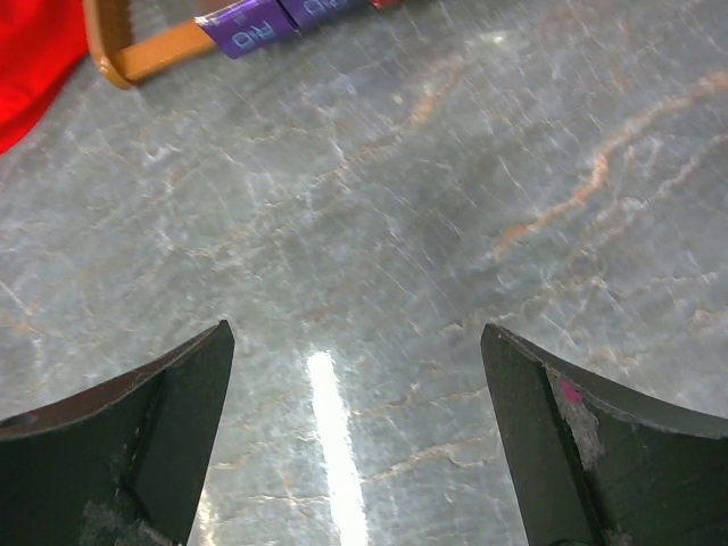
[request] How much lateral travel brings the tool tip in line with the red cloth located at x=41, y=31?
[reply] 260 mm to the left, roughly.
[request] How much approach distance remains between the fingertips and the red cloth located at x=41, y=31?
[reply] Roughly 308 mm ahead of the tips.
